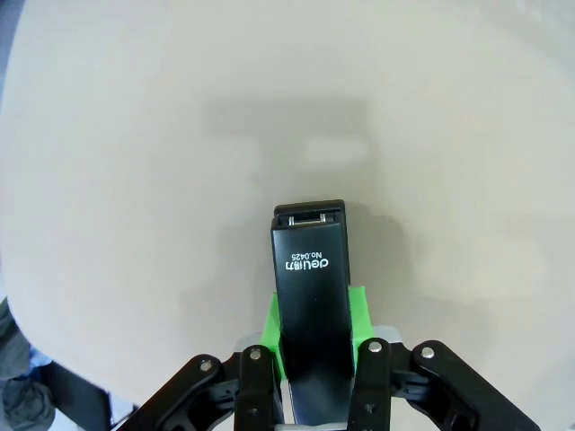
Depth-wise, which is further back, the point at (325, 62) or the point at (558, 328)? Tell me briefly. The point at (558, 328), by depth.
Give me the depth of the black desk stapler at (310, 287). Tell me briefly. Depth: 120 mm.
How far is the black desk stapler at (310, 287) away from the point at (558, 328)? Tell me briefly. Best guess: 201 mm.
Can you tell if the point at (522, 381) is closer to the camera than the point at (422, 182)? No
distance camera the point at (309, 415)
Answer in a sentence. The camera is 127 mm from the point at (309, 415).
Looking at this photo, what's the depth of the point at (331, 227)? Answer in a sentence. It's 119 mm away.
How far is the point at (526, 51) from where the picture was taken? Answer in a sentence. Its depth is about 123 mm.
